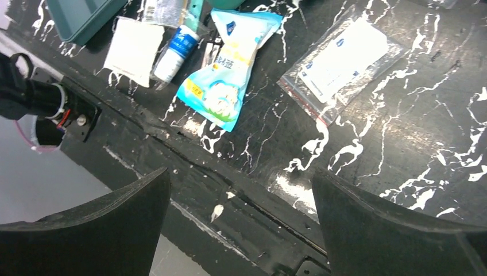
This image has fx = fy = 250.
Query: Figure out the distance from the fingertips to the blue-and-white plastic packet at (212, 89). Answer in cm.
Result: 20.6
